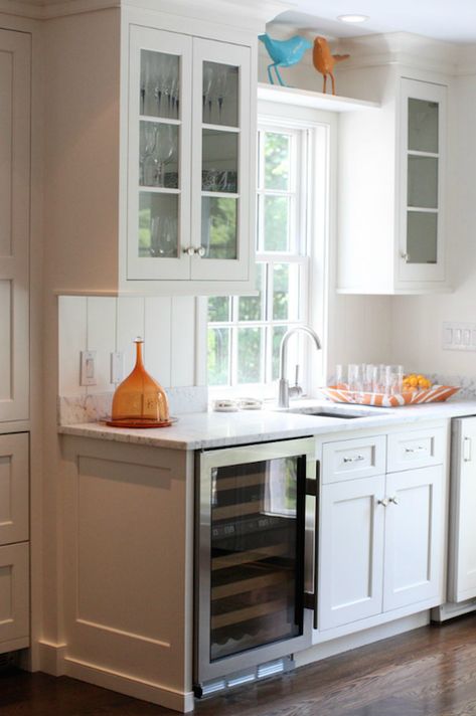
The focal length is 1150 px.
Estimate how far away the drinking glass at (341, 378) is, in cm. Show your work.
Endpoints: (340, 364), (340, 389)
Actual span ~ 11.6 cm
Apparent span = 389 - 364 = 25 px
Depth = focal length * actual span / apparent span = 1150 * 11.6 / 25 = 533.6 cm
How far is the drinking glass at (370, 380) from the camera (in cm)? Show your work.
Endpoints: (369, 364), (369, 392)
Actual span ~ 12.4 cm
Apparent span = 392 - 364 = 28 px
Depth = focal length * actual span / apparent span = 1150 * 12.4 / 28 = 509.3 cm
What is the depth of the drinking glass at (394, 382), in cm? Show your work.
Endpoints: (393, 365), (393, 395)
Actual span ~ 13.2 cm
Apparent span = 395 - 365 = 30 px
Depth = focal length * actual span / apparent span = 1150 * 13.2 / 30 = 506.0 cm
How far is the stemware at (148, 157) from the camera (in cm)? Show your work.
Endpoints: (147, 121), (147, 186)
Actual span ~ 21.8 cm
Apparent span = 186 - 121 = 65 px
Depth = focal length * actual span / apparent span = 1150 * 21.8 / 65 = 385.7 cm
